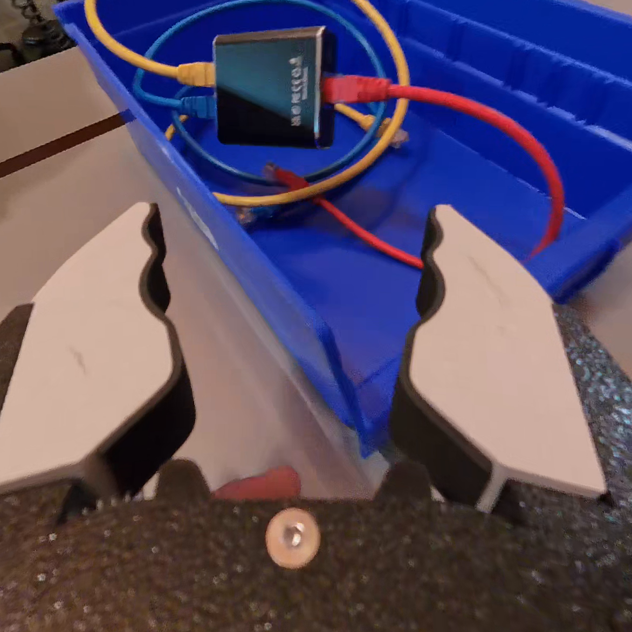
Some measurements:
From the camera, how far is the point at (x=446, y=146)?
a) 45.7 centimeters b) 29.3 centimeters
b) 29.3 centimeters
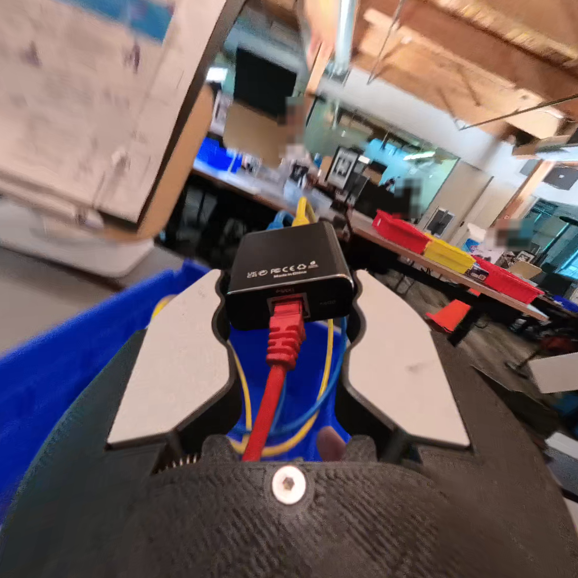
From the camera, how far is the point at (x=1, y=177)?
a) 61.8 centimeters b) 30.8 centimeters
b) 30.8 centimeters
